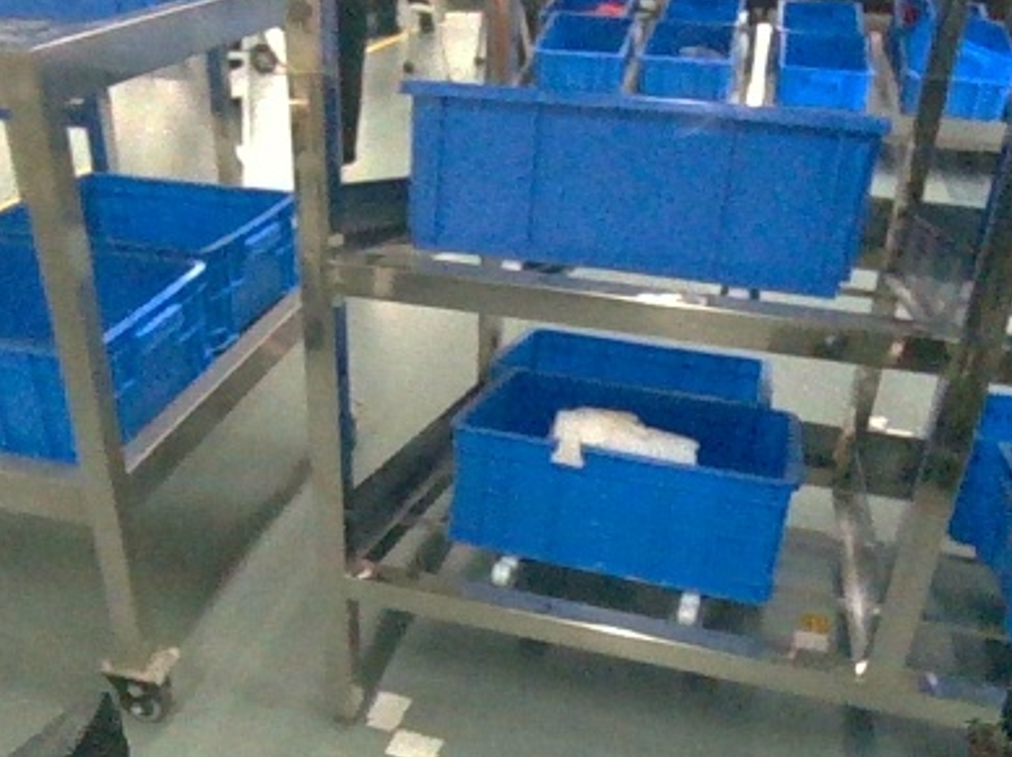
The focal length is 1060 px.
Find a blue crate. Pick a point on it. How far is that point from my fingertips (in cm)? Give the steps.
Where the fingertips would meet: pixel (565, 708), depth ≈ 10.0 cm
Blue crate: pixel (651, 521), depth ≈ 128.6 cm
Ahead = object depth − fingertip depth = 128.6 − 10.0 = 118.6 cm
Right of the fingertips ≈ 20.8 cm
Down from the fingertips ≈ 4.0 cm
Total distance = √(ahead² + right² + down²) = √(118.6² + 20.8² + 4.0²) = 120.5 cm
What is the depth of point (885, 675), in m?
1.158
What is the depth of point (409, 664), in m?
1.580
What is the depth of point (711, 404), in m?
1.502
